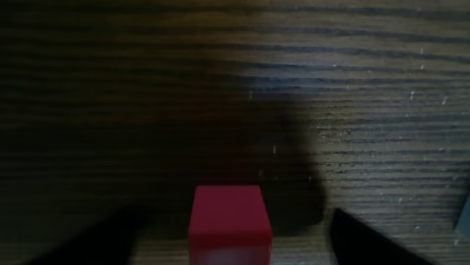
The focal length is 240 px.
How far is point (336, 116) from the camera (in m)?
0.090
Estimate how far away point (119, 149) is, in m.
0.091
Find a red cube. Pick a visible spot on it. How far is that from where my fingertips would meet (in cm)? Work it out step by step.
Where the fingertips would meet: at (230, 221), depth ≈ 9.6 cm
Red cube: at (229, 225), depth ≈ 7.4 cm
Forward = object depth − fingertip depth = 7.4 − 9.6 = -2.2 cm
Right of the fingertips ≈ 0.0 cm
Down from the fingertips ≈ -0.7 cm
Straight-line distance = √(forward² + right² + down²) = √((-2.2)² + 0.0² + (-0.7)²) = 2.3 cm
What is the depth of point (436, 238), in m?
0.108
